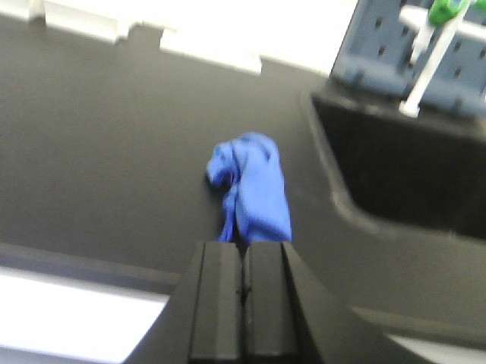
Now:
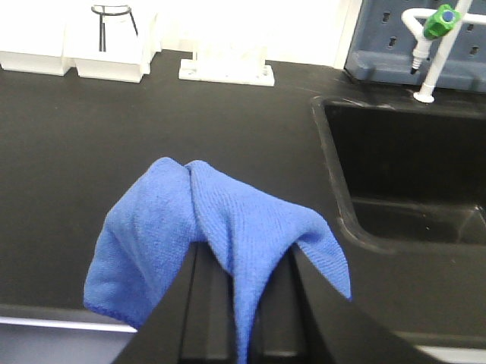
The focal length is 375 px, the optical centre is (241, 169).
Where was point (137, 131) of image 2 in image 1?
[106, 82]
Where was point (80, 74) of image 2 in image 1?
[48, 23]
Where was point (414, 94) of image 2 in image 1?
[400, 103]
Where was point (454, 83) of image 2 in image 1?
[438, 101]
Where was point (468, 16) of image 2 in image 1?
[461, 25]
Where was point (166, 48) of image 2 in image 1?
[148, 23]
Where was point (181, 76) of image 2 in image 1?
[162, 47]
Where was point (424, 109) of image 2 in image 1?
[409, 119]
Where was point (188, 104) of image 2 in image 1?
[168, 70]
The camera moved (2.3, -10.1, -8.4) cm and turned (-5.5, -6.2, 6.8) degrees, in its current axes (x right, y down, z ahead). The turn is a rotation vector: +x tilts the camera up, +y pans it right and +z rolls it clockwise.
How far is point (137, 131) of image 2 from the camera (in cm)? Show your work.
In image 1: (106, 82)
Lens distortion: small
With the camera's turn undone = (106, 82) rotated by (5.5, 6.2, -6.8) degrees = (136, 61)
Parallax in y = 61 − 131 = -70 px
Pixels from centre = 61 − 169 = -108 px
Depth = (focal length × move down − pixels from centre × move ahead) / parallax = (375 × (-10.1) − (-108) × (-8.4)) / (-70) = (-3787.5 − 907.2) / (-70) = -4694.7 / (-70) = 67.1 cm
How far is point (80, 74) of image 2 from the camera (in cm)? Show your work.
In image 1: (48, 23)
Lens distortion: small
With the camera's turn undone = (48, 23) rotated by (5.5, 6.2, -6.8) degrees = (73, 10)
Parallax in y = 10 − 74 = -64 px
Pixels from centre = 10 − 169 = -159 px
Depth = (focal length × move down − pixels from centre × move ahead) / parallax = (375 × (-10.1) − (-159) × (-8.4)) / (-64) = (-3787.5 − 1335.6) / (-64) = -5123.1 / (-64) = 80.0 cm
